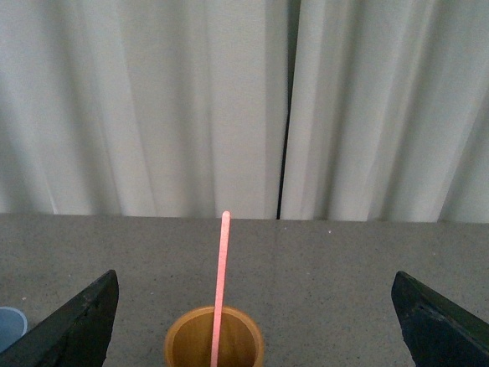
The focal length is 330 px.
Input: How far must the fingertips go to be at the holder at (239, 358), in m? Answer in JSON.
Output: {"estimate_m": 0.233}
